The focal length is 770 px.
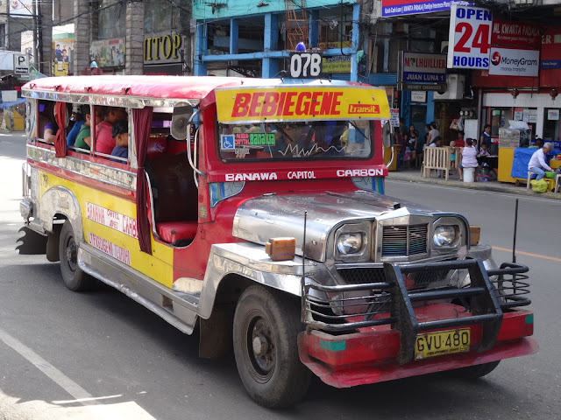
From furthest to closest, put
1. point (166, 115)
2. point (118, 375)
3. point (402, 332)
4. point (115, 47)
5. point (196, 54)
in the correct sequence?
point (115, 47), point (196, 54), point (166, 115), point (118, 375), point (402, 332)

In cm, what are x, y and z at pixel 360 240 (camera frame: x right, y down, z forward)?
(51, 19, 488)

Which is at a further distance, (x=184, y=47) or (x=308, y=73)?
(x=184, y=47)

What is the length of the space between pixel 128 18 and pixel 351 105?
31871 millimetres

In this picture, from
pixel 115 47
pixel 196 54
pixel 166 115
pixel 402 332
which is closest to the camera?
pixel 402 332

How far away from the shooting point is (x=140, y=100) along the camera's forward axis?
6.33 meters

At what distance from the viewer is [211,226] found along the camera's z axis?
569 centimetres

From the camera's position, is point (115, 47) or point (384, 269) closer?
point (384, 269)

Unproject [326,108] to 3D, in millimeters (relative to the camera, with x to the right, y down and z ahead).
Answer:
(359, -789, 6020)

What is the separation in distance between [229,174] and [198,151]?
30 cm

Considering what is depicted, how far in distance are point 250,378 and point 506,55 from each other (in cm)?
1772

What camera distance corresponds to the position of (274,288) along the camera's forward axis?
4855 millimetres

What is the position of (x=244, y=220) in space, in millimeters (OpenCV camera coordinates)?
(-257, 77, 5449)

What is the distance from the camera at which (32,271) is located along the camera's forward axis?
29.5 feet

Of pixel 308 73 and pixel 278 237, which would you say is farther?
pixel 308 73

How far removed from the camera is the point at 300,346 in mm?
4582

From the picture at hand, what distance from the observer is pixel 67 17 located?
4591 cm

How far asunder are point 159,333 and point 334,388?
1.86 meters

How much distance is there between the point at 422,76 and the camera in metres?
22.9

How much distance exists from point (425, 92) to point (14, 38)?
44.4 m

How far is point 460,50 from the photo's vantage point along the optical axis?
1912cm

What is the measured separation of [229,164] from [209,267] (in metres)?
0.85

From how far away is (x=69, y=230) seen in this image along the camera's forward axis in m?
8.26
